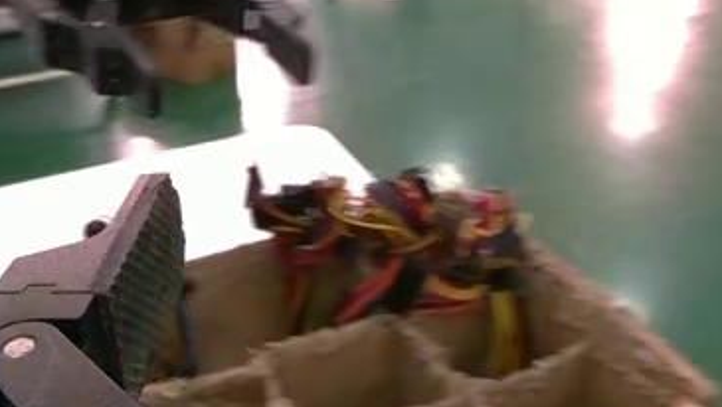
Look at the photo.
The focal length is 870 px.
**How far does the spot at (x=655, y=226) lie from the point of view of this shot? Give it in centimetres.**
252.6 centimetres

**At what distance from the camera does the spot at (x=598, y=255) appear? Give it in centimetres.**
241.5 centimetres

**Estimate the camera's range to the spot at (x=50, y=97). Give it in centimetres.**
332.3 centimetres

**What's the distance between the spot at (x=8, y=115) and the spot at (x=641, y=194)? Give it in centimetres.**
225.3 centimetres

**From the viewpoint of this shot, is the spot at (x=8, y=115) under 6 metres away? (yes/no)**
Yes

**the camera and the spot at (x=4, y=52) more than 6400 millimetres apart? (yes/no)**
No

